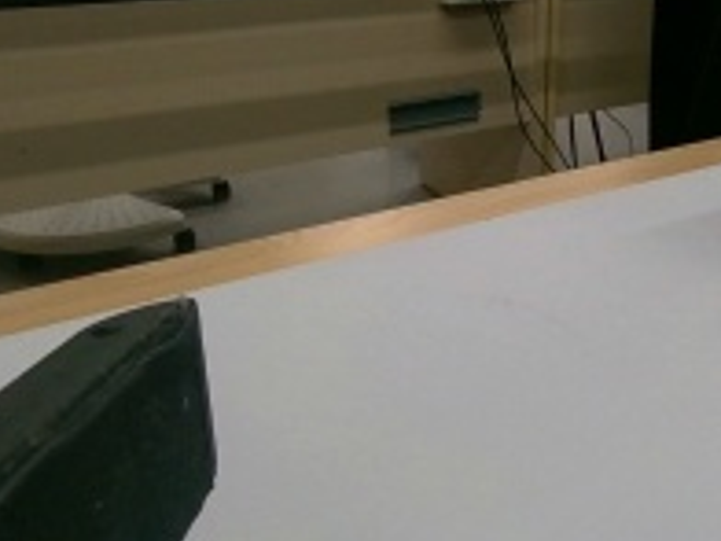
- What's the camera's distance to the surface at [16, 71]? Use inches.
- 50.7 in
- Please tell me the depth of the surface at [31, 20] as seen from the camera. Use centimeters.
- 126.4 cm
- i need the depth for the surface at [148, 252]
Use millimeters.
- 1905 mm
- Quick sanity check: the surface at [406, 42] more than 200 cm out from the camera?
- nope
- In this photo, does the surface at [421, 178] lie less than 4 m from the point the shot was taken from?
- yep
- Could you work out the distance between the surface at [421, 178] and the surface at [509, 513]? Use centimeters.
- 198.2 cm
